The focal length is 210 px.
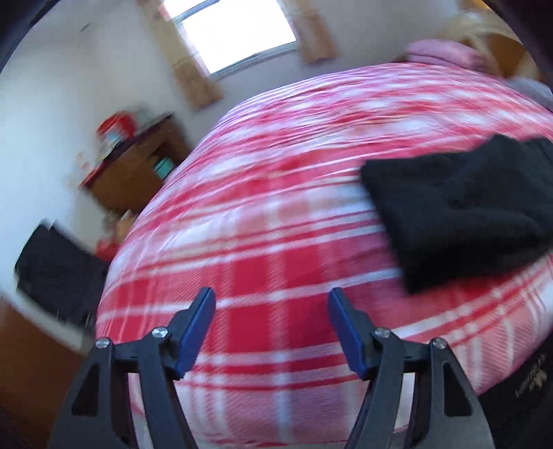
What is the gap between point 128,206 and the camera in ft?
4.793

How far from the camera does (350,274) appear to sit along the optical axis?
128mm

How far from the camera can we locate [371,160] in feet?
0.555

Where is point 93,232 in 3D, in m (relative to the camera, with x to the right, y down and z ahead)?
(-1.524, -0.025, 1.355)

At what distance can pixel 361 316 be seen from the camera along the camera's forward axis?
8.4cm

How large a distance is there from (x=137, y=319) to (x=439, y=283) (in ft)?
0.793

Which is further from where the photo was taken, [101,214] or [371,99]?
[101,214]

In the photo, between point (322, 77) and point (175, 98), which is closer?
point (322, 77)

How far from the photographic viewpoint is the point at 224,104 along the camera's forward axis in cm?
193.3

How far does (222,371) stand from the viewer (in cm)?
10.9

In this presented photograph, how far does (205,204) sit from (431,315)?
0.248 m

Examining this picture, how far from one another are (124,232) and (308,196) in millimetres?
1674

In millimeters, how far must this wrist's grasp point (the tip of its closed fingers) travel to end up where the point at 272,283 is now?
11

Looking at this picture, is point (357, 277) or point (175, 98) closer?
point (357, 277)

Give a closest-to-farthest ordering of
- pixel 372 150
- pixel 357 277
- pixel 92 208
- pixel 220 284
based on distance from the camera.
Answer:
pixel 357 277
pixel 220 284
pixel 372 150
pixel 92 208

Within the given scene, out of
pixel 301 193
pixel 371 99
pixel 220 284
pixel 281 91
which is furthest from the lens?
pixel 281 91

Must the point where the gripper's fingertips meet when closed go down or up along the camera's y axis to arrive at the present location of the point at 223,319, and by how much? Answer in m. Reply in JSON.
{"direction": "down", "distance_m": 0.022}

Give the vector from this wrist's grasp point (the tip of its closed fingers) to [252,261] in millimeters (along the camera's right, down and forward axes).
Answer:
(-13, -15, 27)

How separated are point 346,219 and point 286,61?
7.432ft

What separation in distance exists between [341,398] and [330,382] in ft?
0.037

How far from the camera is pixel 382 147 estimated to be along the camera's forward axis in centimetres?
22.7

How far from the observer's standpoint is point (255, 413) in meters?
0.086

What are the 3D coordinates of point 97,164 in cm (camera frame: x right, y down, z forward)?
(-142.1, -58.1, 123.4)

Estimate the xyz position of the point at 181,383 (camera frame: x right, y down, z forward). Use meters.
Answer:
(-0.060, 0.100, 0.109)

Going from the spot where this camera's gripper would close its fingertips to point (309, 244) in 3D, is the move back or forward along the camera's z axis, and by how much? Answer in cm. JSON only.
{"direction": "forward", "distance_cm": 2.3}

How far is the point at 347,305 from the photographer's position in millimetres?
93

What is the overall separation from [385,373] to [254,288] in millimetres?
104
